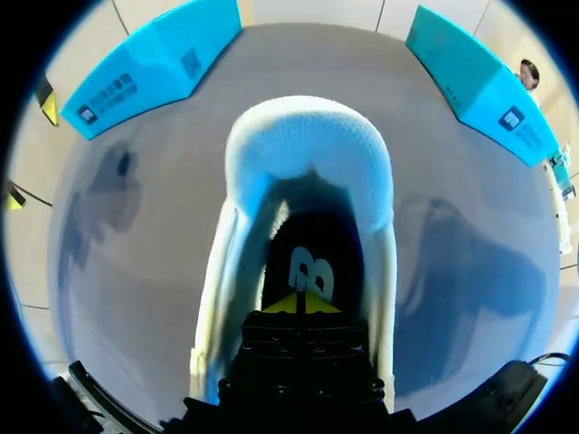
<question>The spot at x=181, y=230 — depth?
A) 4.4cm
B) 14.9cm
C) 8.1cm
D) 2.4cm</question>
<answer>B)</answer>
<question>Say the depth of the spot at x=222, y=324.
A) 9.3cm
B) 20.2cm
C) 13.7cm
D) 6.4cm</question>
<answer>D)</answer>
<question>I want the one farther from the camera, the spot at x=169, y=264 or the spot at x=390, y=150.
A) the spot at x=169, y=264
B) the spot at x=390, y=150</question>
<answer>B)</answer>
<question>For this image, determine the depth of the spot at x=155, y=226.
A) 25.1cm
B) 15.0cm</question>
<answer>B)</answer>
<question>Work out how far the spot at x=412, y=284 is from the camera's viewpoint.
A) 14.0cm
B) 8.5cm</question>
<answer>A)</answer>
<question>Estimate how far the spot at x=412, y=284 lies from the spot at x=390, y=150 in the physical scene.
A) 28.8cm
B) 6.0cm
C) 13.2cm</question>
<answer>C)</answer>
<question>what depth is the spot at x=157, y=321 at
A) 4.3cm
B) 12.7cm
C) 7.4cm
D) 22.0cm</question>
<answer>B)</answer>
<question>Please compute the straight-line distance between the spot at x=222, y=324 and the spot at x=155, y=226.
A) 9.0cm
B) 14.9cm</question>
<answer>B)</answer>
